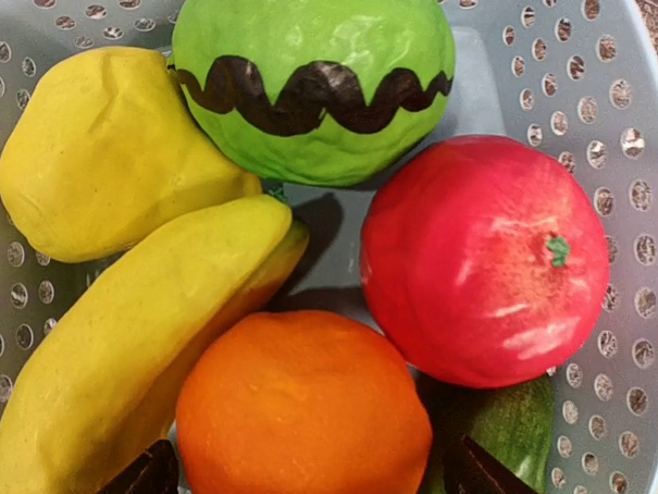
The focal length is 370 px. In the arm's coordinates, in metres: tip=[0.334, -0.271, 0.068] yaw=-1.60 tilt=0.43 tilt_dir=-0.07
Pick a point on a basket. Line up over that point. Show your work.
Basket: at (560, 76)
Where the gripper would land: (312, 460)
Error right in the image ≈ 0.088 m
Error up in the image ≈ 0.116 m
Image right, in the arm's axes = (cos(yaw), sin(yaw)) = (cos(-1.60), sin(-1.60)) = (-0.029, -1.000)
Image up, in the arm's axes = (-sin(yaw), cos(yaw)) = (1.000, -0.029)
Move = error right × image right + error up × image up = 0.088 × (-0.029, -1.000) + 0.116 × (1.000, -0.029) = (0.113, -0.091) m
Goal = tip + move = (0.334, -0.271) + (0.113, -0.091) = (0.447, -0.362) m
Distance to move = √(0.113² + (-0.091)²) = 0.145 m
Lined up already (within 0.02 m)? 0.145 ≥ 0.02, so no
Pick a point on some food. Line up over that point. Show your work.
Food: at (305, 427)
Where the gripper would land: (312, 460)
Error right in the image ≈ -0.002 m
Error up in the image ≈ 0.019 m
Image right, in the arm's axes = (cos(yaw), sin(yaw)) = (cos(-1.60), sin(-1.60)) = (-0.029, -1.000)
Image up, in the arm's axes = (-sin(yaw), cos(yaw)) = (1.000, -0.029)
Move = error right × image right + error up × image up = -0.002 × (-0.029, -1.000) + 0.019 × (1.000, -0.029) = (0.019, 0.001) m
Goal = tip + move = (0.334, -0.271) + (0.019, 0.001) = (0.353, -0.270) m
Distance to move = √(0.019² + 0.001²) = 0.019 m
Lined up already (within 0.02 m)? 0.019 < 0.02, so yes
